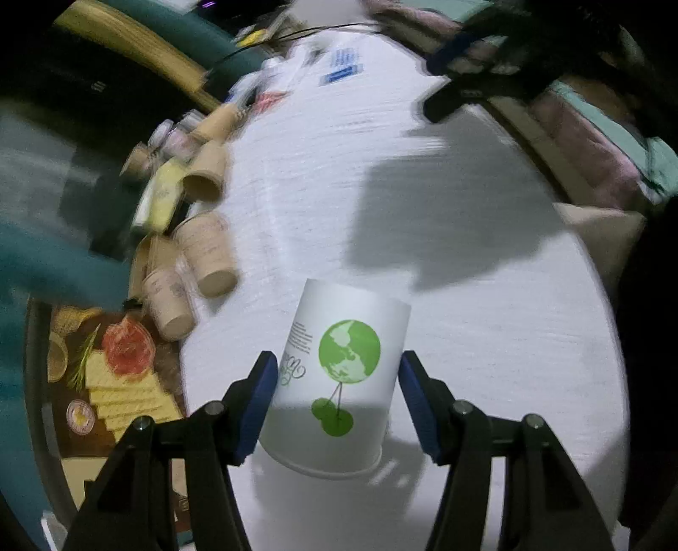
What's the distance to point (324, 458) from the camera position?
Its depth is about 89 mm.

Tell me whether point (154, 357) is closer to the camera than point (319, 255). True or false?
False.

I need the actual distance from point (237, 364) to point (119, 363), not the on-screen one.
Best guess: 182 mm.

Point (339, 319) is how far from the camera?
Point (339, 319) sits about 104 mm away.

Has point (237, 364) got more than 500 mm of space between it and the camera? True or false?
False.

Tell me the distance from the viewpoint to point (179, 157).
It's about 443 mm away.

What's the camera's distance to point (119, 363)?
Its depth is about 248 mm.

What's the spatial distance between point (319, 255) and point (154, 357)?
Best guess: 285 mm.

